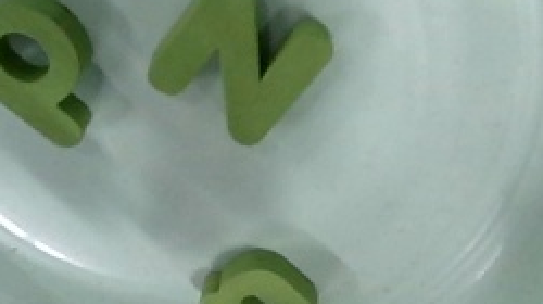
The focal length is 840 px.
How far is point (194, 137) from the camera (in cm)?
19.5
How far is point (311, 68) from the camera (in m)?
0.176
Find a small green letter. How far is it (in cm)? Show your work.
Pixel: (29, 51)
Endpoints: (8, 108), (76, 18)
Span in the image = √((76 - 8)² + (108 - 18)²) = 113 px
True span ≈ 2.5 cm
Depth = focal length × true span / span in the image = 840 × 2.5 / 113 = 18.6 cm
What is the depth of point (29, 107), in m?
0.182
